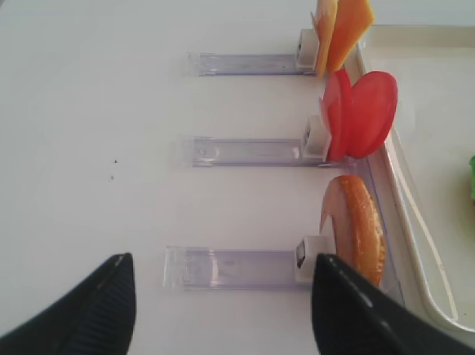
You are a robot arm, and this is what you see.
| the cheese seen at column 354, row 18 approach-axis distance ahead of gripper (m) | 0.33 |
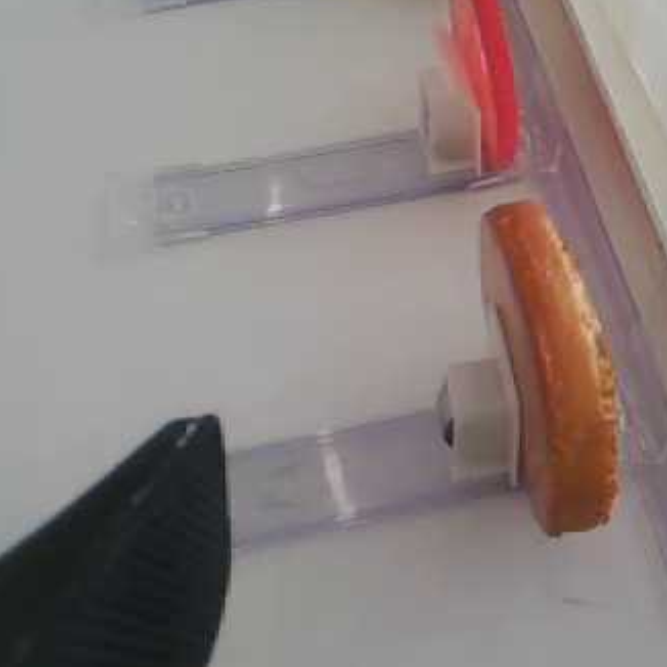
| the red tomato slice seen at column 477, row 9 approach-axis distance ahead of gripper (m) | 0.24 |
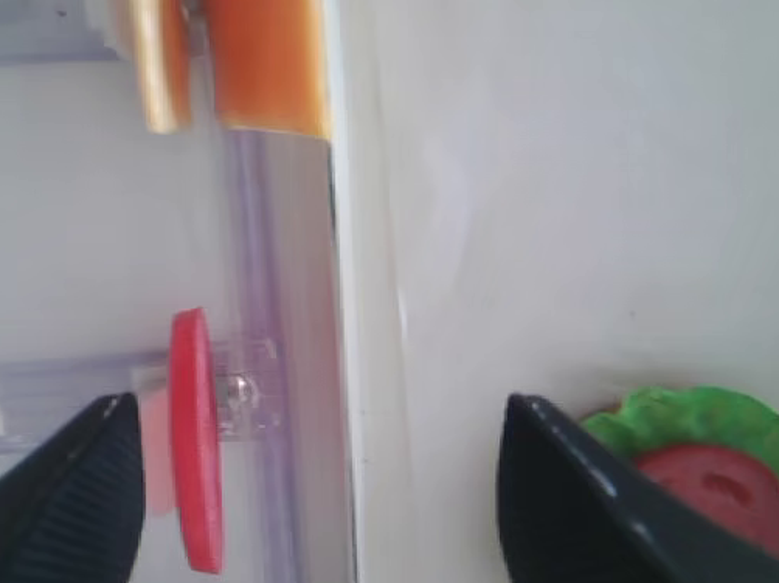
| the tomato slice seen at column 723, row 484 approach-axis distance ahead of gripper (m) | 0.13 |
